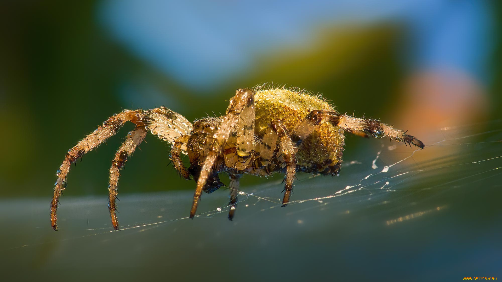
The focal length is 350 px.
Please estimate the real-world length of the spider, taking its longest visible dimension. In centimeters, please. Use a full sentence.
Measured along its longest side, the spider is about 2.0 centimetres.
